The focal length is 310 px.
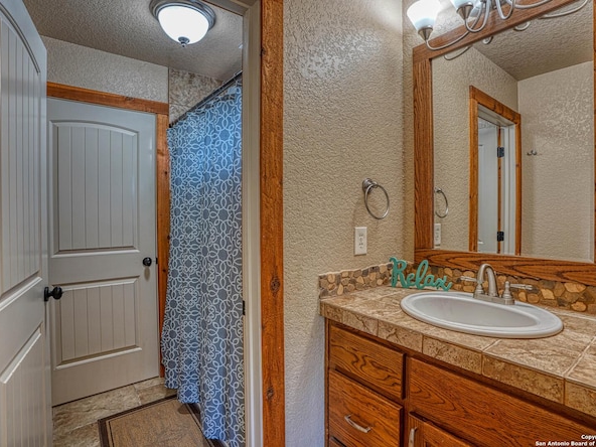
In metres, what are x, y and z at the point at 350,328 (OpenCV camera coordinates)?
(0.19, 0.38, 1.12)

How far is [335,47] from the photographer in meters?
1.26

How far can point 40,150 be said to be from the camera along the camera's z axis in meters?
1.24

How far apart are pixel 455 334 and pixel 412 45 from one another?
52.8 inches

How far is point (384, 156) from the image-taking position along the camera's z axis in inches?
56.6

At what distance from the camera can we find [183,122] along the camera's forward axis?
198 cm

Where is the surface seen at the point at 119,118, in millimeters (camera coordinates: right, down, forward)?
(-1258, -742, 2201)

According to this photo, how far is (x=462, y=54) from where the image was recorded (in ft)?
4.42

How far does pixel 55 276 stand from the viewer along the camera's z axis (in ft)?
6.63

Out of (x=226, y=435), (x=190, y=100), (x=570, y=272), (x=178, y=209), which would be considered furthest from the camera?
(x=190, y=100)

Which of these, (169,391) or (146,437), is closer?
(146,437)

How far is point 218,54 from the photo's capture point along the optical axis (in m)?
2.22

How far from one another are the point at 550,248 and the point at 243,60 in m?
1.33

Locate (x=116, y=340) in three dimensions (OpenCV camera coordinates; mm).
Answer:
(-1293, 835, 2225)

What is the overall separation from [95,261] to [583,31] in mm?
2757

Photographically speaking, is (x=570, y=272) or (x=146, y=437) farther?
(x=146, y=437)

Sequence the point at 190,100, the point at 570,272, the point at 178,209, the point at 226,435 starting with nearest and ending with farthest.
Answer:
1. the point at 570,272
2. the point at 226,435
3. the point at 178,209
4. the point at 190,100

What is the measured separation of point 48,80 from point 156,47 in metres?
0.69

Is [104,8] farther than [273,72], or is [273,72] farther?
[104,8]

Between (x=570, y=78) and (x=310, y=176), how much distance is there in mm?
966

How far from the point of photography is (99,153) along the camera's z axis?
7.01ft

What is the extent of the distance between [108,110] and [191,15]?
0.98m

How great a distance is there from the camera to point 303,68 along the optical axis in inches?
46.1
